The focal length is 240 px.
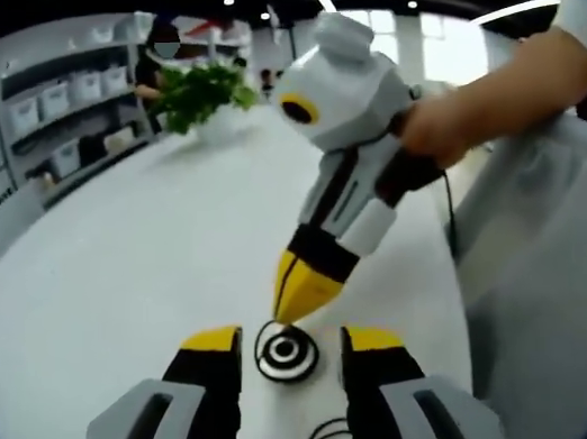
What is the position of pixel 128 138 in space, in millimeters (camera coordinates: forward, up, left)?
(1943, 838, 1703)

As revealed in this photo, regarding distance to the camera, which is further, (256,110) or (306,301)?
(256,110)

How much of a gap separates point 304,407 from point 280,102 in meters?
0.20

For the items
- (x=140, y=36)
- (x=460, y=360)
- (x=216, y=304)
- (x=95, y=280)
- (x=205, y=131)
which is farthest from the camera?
(x=140, y=36)

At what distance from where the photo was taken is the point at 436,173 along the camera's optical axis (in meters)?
0.16

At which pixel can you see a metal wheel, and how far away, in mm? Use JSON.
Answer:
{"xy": [287, 354], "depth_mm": 141}

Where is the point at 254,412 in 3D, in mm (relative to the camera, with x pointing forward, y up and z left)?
(122, -132, 25)

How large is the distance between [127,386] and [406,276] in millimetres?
275

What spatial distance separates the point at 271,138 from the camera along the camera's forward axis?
694 millimetres

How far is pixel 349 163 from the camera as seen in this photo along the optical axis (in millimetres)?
159

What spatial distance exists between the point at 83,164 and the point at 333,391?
243.6 centimetres

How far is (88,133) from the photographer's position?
1.70 metres

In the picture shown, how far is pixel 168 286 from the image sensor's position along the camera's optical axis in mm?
231

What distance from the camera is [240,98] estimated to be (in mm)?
697

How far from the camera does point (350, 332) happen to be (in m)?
0.10

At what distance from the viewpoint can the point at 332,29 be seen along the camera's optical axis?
99 millimetres

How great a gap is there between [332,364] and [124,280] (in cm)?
26.3

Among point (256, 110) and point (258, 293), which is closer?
point (258, 293)
